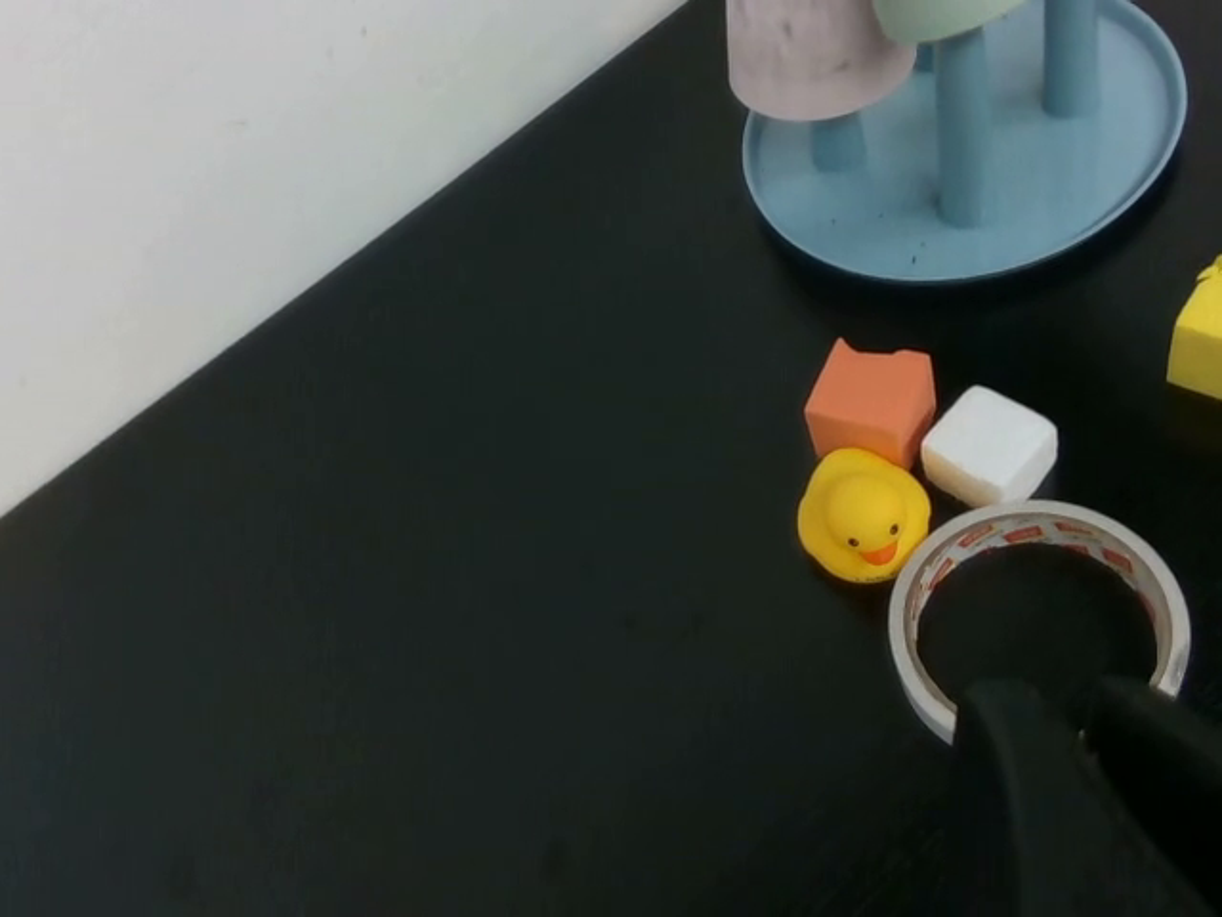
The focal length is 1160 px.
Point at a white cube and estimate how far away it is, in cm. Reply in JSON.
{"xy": [990, 449], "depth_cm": 42.9}
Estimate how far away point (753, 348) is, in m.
0.524
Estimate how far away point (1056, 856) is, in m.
0.079
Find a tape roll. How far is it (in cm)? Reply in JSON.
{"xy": [1066, 526], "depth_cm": 41.9}
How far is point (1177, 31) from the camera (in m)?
0.550
